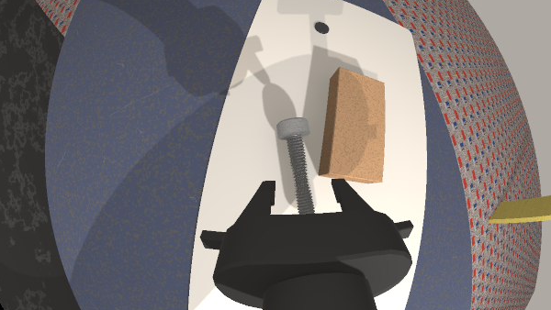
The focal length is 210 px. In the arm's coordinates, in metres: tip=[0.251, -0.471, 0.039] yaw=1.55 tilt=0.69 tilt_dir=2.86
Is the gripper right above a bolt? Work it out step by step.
Bolt: pixel (297, 153)
Going straight down, the gripper lands at: (286, 184)
Gap right in the image ~ 0.006 m
Gap up in the image ~ 0.027 m
Image right, in the arm's axes = (cos(yaw), sin(yaw)) = (cos(1.55), sin(1.55)) = (0.021, 1.000)
Image up, in the arm's axes = (-sin(yaw), cos(yaw)) = (-1.000, 0.021)
Move = gap right * image right + gap up * image up = 0.006 * (0.021, 1.000) + 0.027 * (-1.000, 0.021) = (-0.027, 0.007) m
New position = tip + move = (0.251, -0.471) + (-0.027, 0.007) = (0.224, -0.464) m
Distance to move = sqrt((-0.027)**2 + 0.007**2) = 0.028 m
Lined up (within 0.02 m)? 0.028 >= 0.02, so no
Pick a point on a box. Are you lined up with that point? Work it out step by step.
Box: pixel (354, 128)
Going straight down, the gripper lands at: (286, 184)
Gap right in the image ~ 0.062 m
Gap up in the image ~ 0.049 m
Image right, in the arm's axes = (cos(yaw), sin(yaw)) = (cos(1.55), sin(1.55)) = (0.021, 1.000)
Image up, in the arm's axes = (-sin(yaw), cos(yaw)) = (-1.000, 0.021)
Move = gap right * image right + gap up * image up = 0.062 * (0.021, 1.000) + 0.049 * (-1.000, 0.021) = (-0.048, 0.063) m
New position = tip + move = (0.251, -0.471) + (-0.048, 0.063) = (0.203, -0.408) m
Distance to move = sqrt((-0.048)**2 + 0.063**2) = 0.079 m
Lined up (within 0.02 m)? 0.079 >= 0.02, so no
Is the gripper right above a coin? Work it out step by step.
Coin: pixel (321, 27)
Going straight down, the gripper lands at: (286, 184)
Gap right in the image ~ 0.052 m
Gap up in the image ~ 0.200 m
Image right, in the arm's axes = (cos(yaw), sin(yaw)) = (cos(1.55), sin(1.55)) = (0.021, 1.000)
Image up, in the arm's axes = (-sin(yaw), cos(yaw)) = (-1.000, 0.021)
Move = gap right * image right + gap up * image up = 0.052 * (0.021, 1.000) + 0.200 * (-1.000, 0.021) = (-0.199, 0.056) m
New position = tip + move = (0.251, -0.471) + (-0.199, 0.056) = (0.052, -0.415) m
Distance to move = sqrt((-0.199)**2 + 0.056**2) = 0.207 m
Lined up (within 0.02 m)? 0.207 >= 0.02, so no
